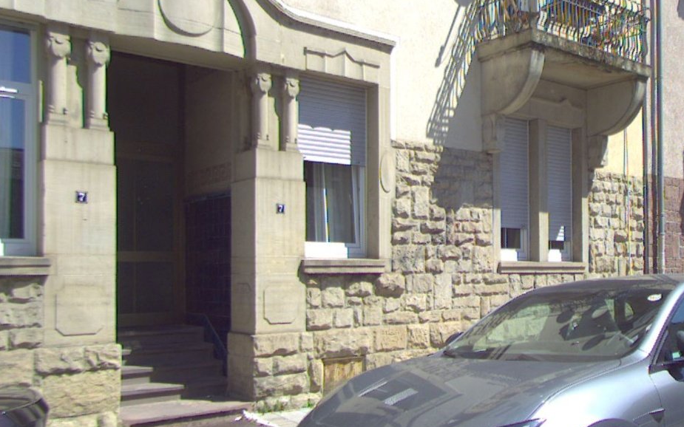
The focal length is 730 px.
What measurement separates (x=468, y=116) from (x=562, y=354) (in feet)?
16.2

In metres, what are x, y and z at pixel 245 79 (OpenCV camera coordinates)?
(-1.04, -1.42, 8.47)

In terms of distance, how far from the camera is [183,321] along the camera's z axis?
9.22m

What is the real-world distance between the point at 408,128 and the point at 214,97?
91.8 inches

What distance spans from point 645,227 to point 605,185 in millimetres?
1329

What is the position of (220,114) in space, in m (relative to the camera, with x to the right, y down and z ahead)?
(-1.38, -1.11, 8.96)

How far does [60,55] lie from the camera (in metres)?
7.14

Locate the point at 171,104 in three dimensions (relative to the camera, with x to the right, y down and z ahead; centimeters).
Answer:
(-210, -131, 975)

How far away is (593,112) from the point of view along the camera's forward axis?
36.3 ft

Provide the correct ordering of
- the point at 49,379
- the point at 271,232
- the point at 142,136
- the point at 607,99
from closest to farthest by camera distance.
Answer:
the point at 49,379 → the point at 271,232 → the point at 142,136 → the point at 607,99

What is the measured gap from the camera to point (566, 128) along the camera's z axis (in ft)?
36.7

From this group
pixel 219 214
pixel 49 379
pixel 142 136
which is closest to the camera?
pixel 49 379

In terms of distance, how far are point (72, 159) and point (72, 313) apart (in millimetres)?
1332

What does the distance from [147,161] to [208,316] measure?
6.49 feet

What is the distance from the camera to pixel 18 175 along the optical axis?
7330 mm

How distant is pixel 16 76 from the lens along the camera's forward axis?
7.14 m

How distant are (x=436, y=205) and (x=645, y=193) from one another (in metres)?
4.75

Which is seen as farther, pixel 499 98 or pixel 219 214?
pixel 499 98

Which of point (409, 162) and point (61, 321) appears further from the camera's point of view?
point (409, 162)

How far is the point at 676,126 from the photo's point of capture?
12517mm

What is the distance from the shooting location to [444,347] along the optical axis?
4962 mm

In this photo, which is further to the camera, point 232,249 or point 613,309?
point 232,249

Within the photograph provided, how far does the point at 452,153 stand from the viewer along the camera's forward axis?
375 inches
